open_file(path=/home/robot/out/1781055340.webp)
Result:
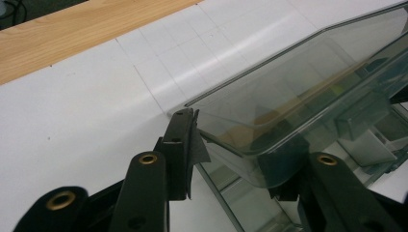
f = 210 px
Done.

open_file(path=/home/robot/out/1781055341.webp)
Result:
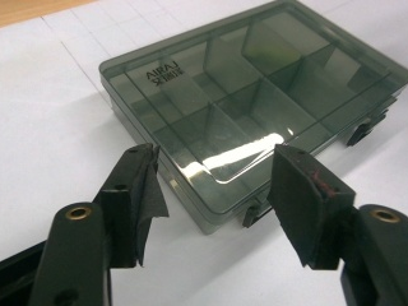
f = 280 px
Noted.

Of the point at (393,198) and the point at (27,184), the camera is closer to the point at (27,184).
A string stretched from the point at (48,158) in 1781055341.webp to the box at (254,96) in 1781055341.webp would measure 20.9 centimeters.
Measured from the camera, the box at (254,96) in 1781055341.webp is 28.5 centimeters away.
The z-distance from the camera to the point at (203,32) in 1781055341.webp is 31.8 centimeters.
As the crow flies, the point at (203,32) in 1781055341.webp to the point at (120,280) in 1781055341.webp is 26.8 centimeters.
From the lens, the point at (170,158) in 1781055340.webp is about 7.9 centimeters away.
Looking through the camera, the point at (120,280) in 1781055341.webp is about 21.0 centimeters away.
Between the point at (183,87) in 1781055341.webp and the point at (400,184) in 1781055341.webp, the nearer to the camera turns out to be the point at (183,87) in 1781055341.webp.
